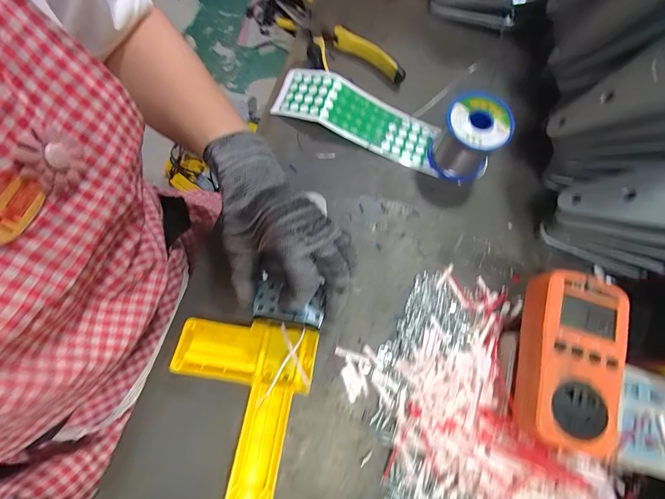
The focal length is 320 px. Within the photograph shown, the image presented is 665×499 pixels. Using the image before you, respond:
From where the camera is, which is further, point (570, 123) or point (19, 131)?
point (570, 123)

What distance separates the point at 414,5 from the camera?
17.62 inches

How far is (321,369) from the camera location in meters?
0.296

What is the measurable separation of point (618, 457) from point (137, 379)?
42.1 centimetres

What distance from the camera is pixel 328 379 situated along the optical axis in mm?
293

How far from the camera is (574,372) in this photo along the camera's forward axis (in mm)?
240

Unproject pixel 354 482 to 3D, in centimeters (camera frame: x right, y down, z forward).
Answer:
(1.9, 19.7, 27.3)

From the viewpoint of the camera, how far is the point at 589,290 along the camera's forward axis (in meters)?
0.258

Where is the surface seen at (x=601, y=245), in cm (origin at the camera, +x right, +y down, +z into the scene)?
(26.4, -0.4, 31.6)

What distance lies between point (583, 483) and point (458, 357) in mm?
125

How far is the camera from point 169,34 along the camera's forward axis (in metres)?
0.310

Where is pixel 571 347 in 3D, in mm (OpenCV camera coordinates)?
(183, 75, 246)

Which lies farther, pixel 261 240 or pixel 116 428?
pixel 116 428

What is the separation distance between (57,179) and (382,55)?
361 millimetres

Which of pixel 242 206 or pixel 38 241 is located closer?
pixel 38 241

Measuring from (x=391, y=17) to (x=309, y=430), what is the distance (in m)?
0.544

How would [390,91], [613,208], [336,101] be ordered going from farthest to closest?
[390,91] > [336,101] > [613,208]

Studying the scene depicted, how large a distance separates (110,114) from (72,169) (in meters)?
0.050

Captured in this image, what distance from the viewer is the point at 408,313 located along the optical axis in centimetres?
31.5

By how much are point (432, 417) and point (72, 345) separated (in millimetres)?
278

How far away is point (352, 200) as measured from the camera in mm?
351

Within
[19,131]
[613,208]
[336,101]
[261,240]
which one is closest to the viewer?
[19,131]

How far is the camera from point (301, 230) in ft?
0.795
